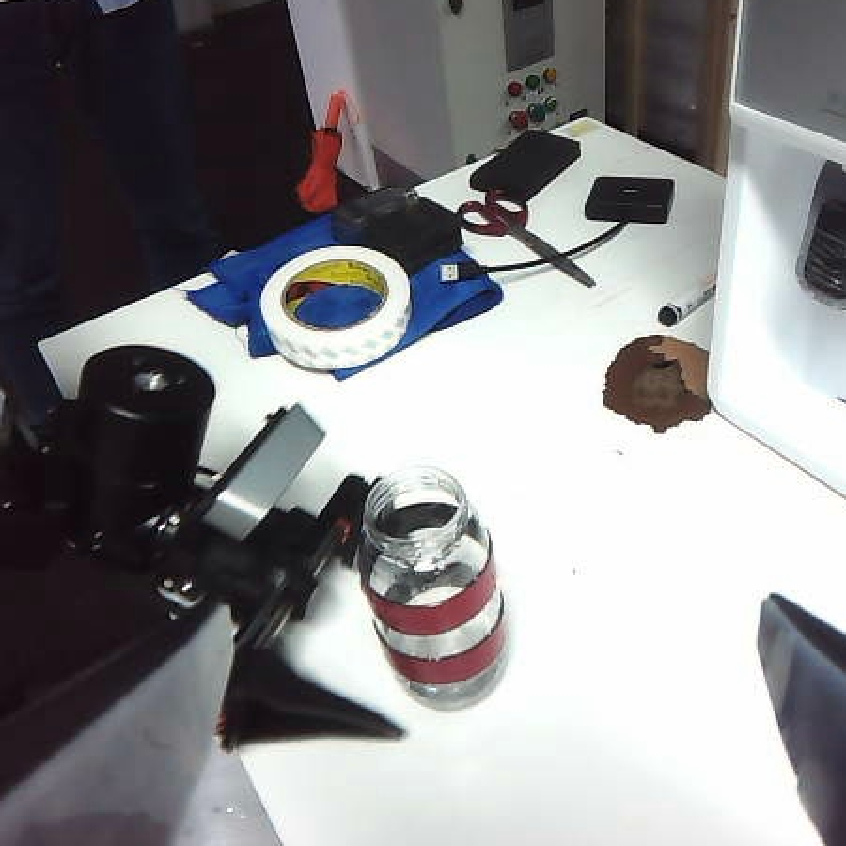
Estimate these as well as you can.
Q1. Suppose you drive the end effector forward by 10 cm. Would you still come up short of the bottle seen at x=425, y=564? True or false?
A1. true

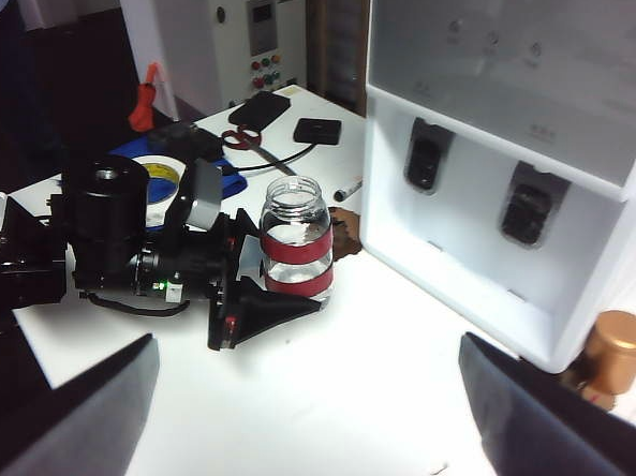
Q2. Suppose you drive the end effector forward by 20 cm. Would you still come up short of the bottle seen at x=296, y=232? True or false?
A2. true

